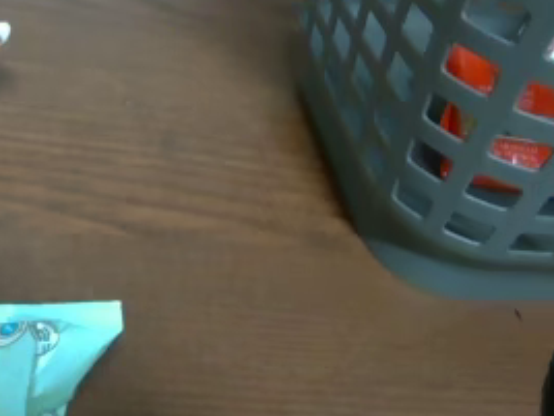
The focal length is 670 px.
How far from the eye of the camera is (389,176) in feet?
1.02

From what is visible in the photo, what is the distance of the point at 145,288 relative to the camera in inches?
11.66

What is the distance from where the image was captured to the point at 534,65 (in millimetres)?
241

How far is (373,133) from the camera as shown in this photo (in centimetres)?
32.1

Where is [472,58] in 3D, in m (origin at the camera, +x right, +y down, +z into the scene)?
(0.077, -0.061, 0.291)

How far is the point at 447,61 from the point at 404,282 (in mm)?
116

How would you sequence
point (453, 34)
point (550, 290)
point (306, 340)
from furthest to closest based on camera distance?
point (550, 290) → point (306, 340) → point (453, 34)

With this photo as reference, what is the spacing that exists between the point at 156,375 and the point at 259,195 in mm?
125

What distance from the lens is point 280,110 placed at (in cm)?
42.4

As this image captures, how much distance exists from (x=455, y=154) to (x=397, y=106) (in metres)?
0.03

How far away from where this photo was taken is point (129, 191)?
1.106ft

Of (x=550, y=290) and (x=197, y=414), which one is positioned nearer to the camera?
(x=197, y=414)

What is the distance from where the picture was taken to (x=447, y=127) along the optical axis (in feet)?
0.95

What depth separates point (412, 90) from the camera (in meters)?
0.28

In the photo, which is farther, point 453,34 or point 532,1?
point 453,34

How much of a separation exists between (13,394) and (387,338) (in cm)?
17.6

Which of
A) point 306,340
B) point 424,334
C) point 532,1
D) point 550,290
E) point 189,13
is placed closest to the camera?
point 532,1

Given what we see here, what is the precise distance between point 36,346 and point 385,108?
0.19 metres

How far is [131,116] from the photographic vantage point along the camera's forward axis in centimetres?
38.2

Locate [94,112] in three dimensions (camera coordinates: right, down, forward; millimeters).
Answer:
(-105, -54, 374)

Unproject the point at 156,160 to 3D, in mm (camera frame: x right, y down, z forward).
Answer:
(-65, -25, 359)

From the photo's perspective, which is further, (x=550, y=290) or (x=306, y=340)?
(x=550, y=290)

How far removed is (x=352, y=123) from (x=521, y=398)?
0.14 metres
